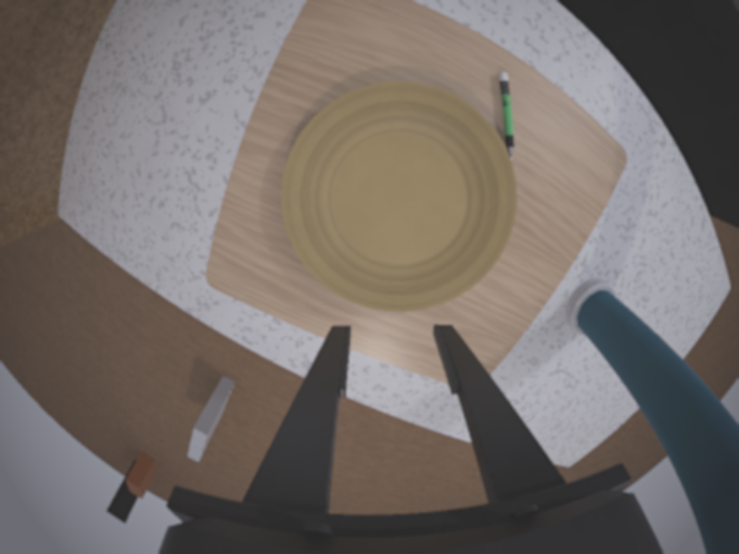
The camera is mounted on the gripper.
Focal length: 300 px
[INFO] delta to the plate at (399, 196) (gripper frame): 24 mm to the right, 15 mm up, 235 mm forward
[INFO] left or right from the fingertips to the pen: Right
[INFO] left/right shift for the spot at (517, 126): 158 mm to the right
